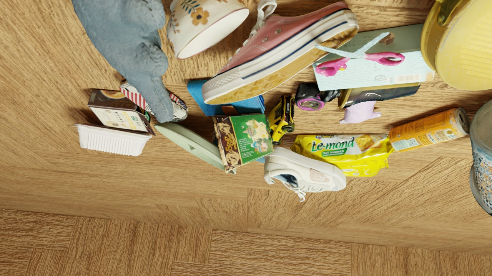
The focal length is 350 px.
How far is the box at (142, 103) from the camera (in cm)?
72.2
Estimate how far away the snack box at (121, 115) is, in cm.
79.0
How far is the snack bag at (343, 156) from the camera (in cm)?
89.6
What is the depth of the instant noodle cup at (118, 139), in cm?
88.2
